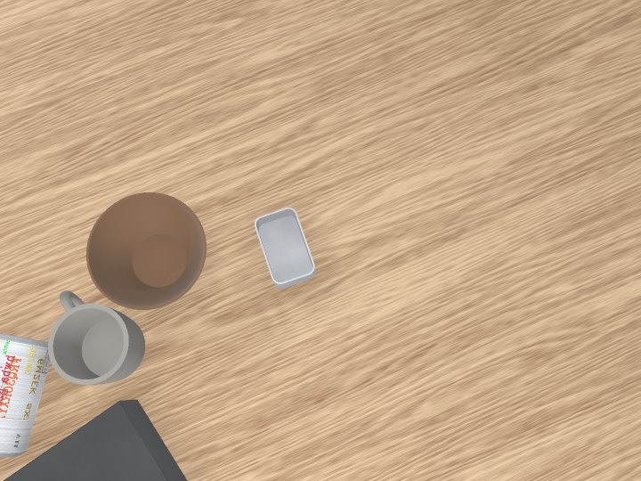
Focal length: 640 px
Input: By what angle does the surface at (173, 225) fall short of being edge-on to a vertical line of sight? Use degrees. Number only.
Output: 33
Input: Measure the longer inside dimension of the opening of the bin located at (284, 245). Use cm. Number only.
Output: 7.3
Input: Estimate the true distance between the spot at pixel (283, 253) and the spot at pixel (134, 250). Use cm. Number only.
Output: 15.9
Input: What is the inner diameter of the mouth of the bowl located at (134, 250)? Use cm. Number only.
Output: 11.4
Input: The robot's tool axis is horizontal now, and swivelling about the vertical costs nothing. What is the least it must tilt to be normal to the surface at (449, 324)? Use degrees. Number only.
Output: 90
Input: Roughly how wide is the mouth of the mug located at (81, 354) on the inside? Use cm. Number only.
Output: 6.7
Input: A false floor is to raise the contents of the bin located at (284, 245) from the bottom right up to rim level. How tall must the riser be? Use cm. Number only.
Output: 2.7
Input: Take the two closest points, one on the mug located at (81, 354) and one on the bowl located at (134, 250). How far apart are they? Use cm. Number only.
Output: 0.6
